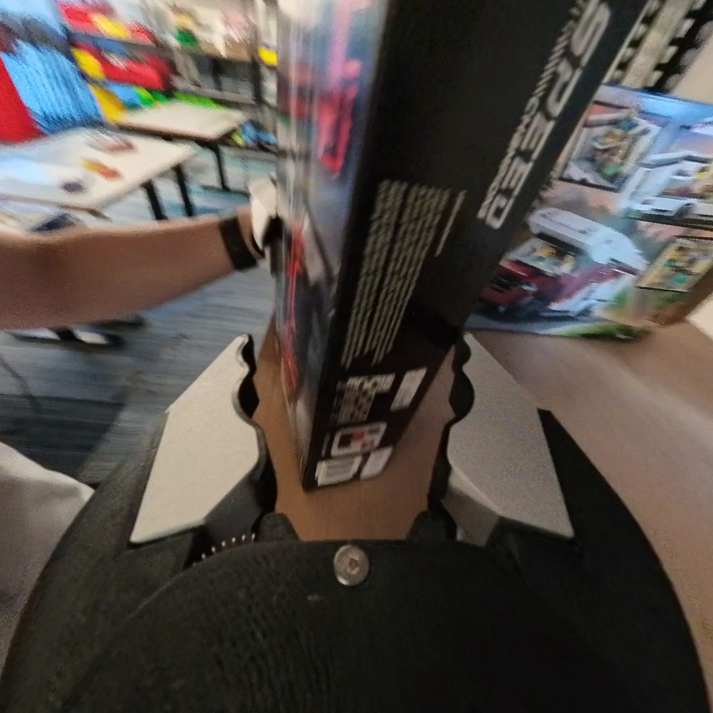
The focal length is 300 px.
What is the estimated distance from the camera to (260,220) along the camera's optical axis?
197 millimetres

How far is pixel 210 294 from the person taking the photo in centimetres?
223.9

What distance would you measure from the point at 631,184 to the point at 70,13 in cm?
714.3

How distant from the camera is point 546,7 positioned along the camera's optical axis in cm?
6.2

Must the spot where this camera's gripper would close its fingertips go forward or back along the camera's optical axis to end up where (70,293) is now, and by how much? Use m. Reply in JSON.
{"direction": "forward", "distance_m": 0.148}

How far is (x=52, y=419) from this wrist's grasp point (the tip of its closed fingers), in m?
1.946

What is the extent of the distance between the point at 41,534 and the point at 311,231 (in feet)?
1.336

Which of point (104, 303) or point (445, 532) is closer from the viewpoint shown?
point (445, 532)

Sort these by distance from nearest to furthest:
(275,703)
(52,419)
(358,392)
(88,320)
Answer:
(275,703) → (358,392) → (88,320) → (52,419)

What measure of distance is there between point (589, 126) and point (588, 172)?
0.034 meters

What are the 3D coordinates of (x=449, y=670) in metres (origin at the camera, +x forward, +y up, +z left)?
(0.040, -0.042, -0.012)

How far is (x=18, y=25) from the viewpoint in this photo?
385.6 cm

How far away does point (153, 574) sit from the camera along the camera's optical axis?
5.2cm

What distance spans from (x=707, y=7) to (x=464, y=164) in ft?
2.633

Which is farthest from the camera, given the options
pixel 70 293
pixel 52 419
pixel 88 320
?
pixel 52 419

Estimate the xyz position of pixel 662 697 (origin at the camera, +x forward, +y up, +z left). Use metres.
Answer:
(0.040, -0.046, -0.041)

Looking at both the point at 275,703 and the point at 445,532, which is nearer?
the point at 275,703

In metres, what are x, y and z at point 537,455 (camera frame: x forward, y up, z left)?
(0.073, -0.024, -0.044)

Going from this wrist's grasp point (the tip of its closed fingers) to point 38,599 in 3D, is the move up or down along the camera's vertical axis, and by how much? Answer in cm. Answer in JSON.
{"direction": "down", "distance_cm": 5.4}

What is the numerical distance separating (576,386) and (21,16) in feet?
23.849

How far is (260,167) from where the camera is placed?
14.847 ft

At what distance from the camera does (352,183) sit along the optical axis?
0.081 meters

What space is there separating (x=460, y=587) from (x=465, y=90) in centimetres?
9.9

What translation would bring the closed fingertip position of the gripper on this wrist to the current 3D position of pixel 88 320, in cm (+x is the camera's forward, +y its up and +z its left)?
(17.4, 2.6, 29.2)

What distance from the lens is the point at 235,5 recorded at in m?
4.354

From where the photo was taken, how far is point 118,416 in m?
1.478

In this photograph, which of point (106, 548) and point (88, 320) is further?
point (88, 320)
